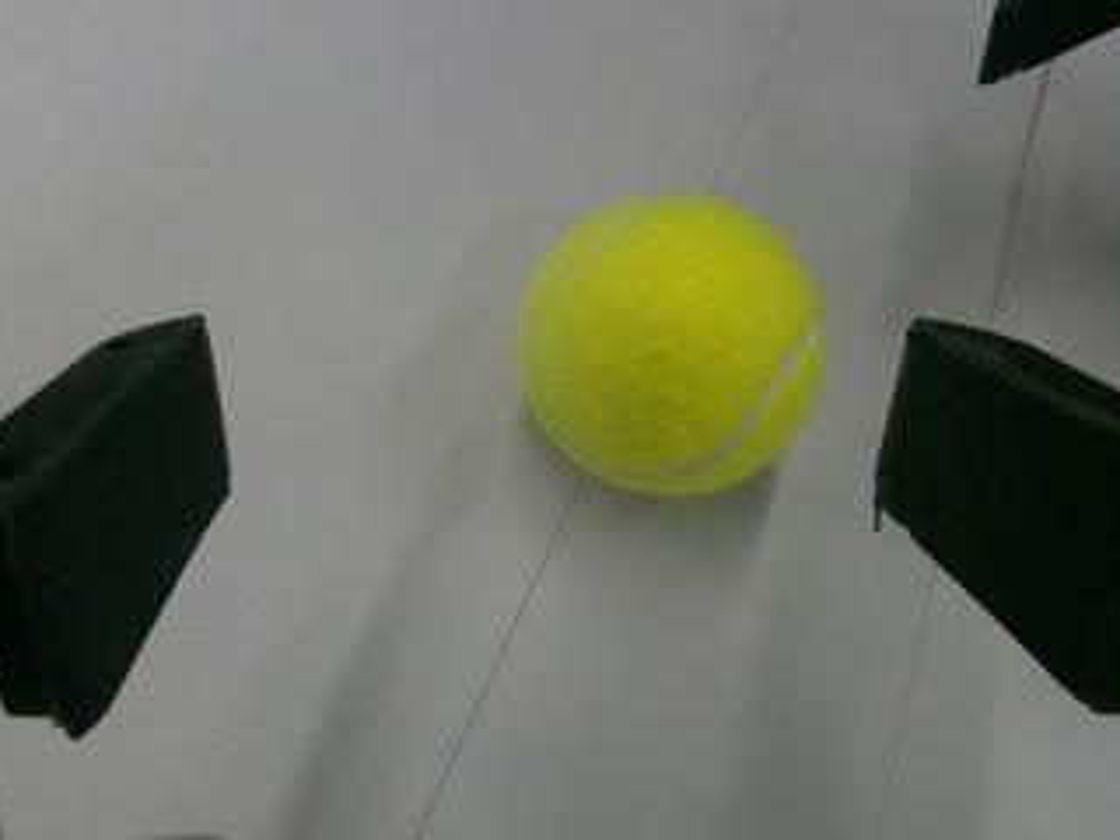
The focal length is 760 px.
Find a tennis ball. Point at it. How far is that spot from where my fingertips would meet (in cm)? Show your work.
Where the fingertips would meet: at (537, 387), depth ≈ 10.8 cm
Tennis ball: at (670, 344), depth ≈ 14.3 cm
Ahead = object depth - fingertip depth = 14.3 - 10.8 = 3.5 cm
Right of the fingertips ≈ 2.6 cm
Down from the fingertips ≈ -1.0 cm
Straight-line distance = √(ahead² + right² + down²) = √(3.5² + 2.6² + (-1.0)²) = 4.5 cm
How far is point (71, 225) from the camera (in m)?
0.206
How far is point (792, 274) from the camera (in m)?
0.153
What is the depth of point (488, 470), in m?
0.192
